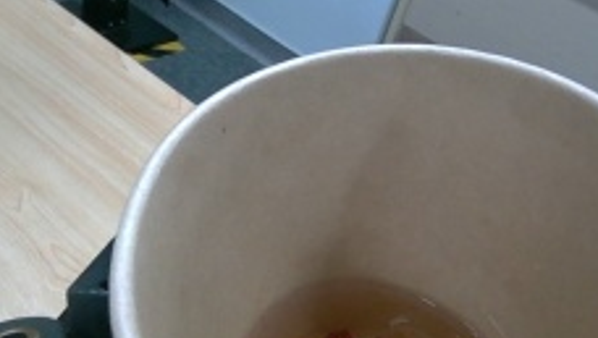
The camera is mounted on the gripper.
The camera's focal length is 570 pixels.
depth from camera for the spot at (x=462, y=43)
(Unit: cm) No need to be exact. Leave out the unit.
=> 145
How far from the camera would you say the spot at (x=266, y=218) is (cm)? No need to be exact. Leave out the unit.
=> 11
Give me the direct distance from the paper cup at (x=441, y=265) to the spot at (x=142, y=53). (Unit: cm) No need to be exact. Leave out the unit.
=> 166
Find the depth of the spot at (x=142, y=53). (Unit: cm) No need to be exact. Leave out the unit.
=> 168
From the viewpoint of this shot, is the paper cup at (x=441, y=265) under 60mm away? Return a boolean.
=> false
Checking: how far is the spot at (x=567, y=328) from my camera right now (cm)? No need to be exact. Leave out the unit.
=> 10
